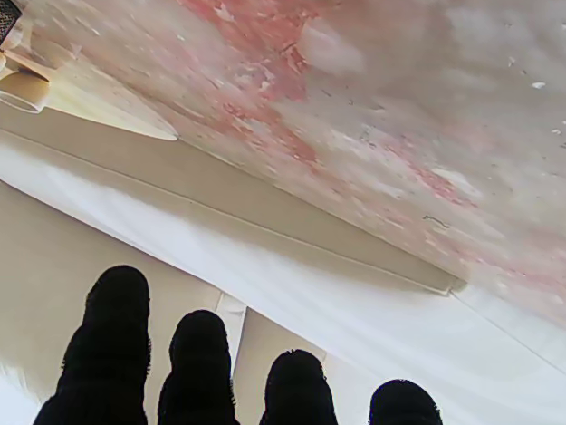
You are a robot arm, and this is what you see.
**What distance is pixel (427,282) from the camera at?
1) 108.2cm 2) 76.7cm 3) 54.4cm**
3)

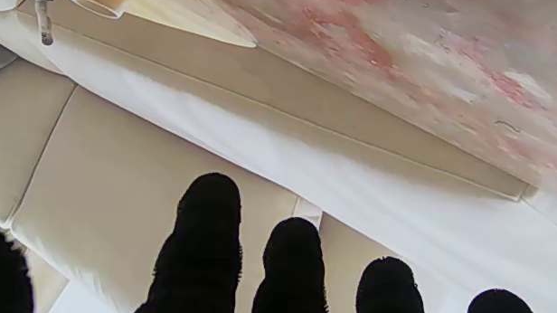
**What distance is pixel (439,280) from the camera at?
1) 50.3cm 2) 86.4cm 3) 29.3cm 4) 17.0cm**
1)

